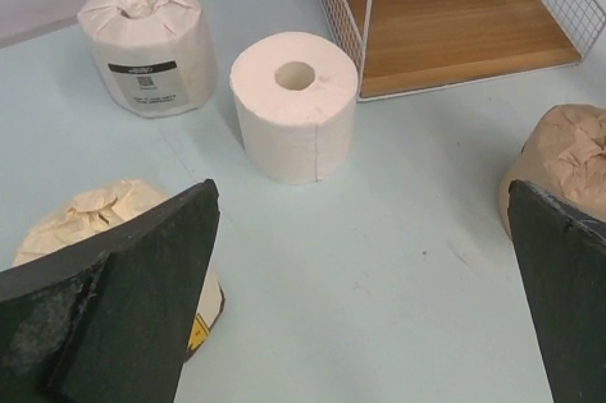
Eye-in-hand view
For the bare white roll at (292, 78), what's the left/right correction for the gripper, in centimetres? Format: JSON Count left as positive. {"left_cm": 6.6}
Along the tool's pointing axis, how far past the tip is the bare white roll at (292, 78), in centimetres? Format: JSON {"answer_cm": 25.3}
